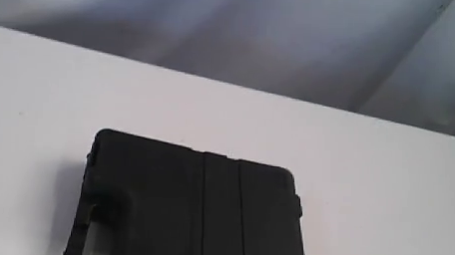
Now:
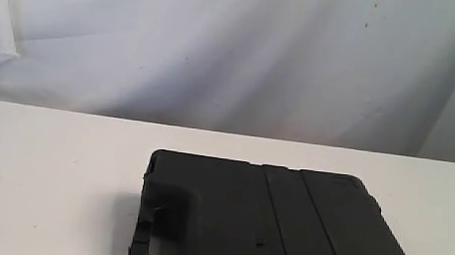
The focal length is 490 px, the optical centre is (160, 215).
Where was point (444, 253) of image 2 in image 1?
[357, 244]
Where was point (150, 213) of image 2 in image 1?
[87, 211]
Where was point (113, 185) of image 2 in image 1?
[57, 151]
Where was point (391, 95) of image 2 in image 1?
[363, 28]
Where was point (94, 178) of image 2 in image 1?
[38, 141]
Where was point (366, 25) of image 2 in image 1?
out of view
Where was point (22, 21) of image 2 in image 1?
out of view
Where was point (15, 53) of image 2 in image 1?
out of view
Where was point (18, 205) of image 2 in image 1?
out of view
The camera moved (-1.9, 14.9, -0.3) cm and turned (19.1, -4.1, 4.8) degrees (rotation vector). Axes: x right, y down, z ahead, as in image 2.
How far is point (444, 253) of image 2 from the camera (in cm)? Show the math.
Same point in image 1: (357, 244)
Lens distortion: small
Without the rotation = (357, 244) rotated by (-19.1, 4.1, -4.8) degrees = (425, 401)
Shift in y = 401 - 253 = 148 px
Pixels from centre = 401 - 215 = 186 px
Depth = (focal length × move down - pixels from centre × move ahead) / shift = (490 × 14.9 - 186 × (-0.3)) / 148 = (7301 - (-55.8)) / 148 = 7356.8 / 148 = 49.7 cm
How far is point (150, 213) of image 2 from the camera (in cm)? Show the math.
Same point in image 1: (87, 211)
Lens distortion: small
Without the rotation = (87, 211) rotated by (-19.1, 4.1, -4.8) degrees = (127, 385)
Shift in y = 385 - 213 = 172 px
Pixels from centre = 385 - 215 = 170 px
Depth = (focal length × move down - pixels from centre × move ahead) / shift = (490 × 14.9 - 170 × (-0.3)) / 172 = (7301 - (-51)) / 172 = 7352 / 172 = 42.7 cm
